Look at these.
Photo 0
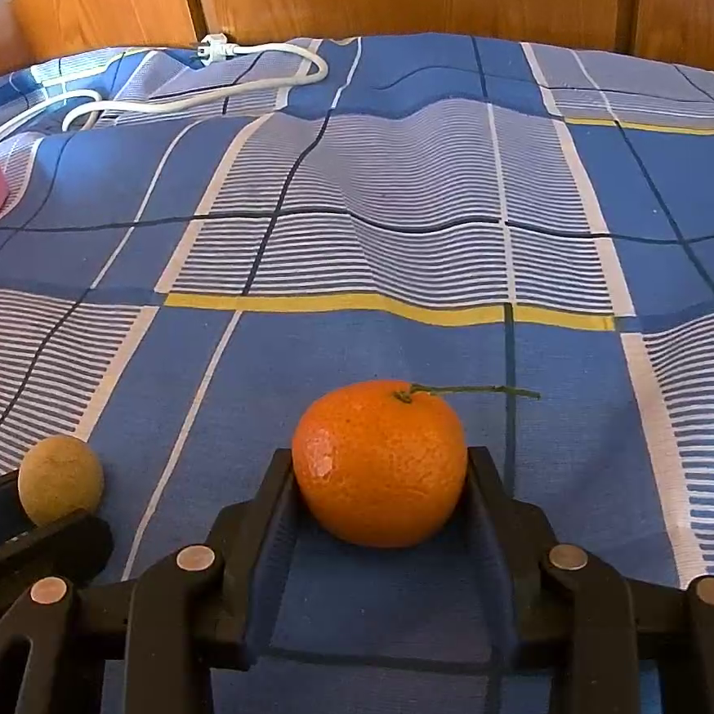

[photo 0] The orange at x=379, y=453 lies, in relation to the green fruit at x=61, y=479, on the right side of it in the image.
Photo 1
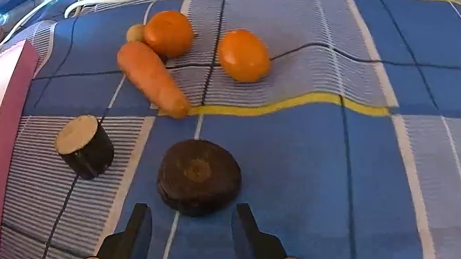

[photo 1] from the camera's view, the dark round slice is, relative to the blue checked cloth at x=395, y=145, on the left.
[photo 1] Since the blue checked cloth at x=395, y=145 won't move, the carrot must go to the right in the image to meet it.
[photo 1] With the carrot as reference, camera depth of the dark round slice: closer.
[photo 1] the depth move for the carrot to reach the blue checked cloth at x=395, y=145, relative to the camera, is closer
